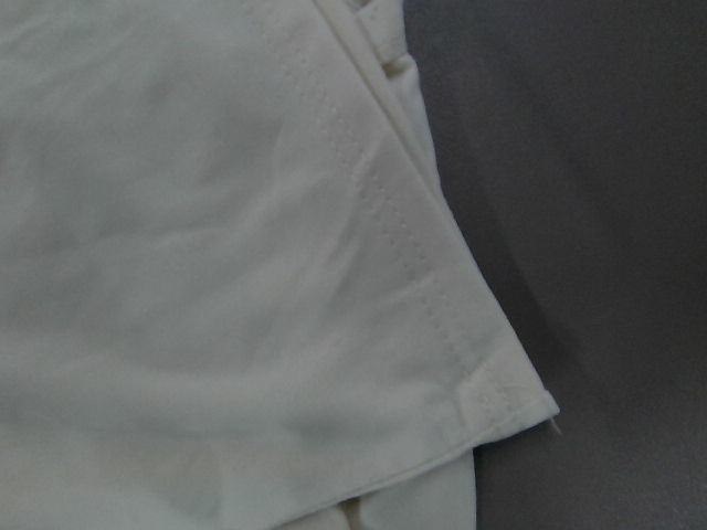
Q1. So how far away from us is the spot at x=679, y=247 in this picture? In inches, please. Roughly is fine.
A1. 6 in

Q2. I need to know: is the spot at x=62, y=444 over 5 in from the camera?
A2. yes

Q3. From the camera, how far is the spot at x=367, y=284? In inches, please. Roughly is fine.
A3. 6 in

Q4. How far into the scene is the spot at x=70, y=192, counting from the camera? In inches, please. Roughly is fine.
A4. 6 in

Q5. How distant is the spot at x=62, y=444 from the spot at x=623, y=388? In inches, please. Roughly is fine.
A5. 7 in

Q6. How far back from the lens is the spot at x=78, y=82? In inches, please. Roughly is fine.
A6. 6 in

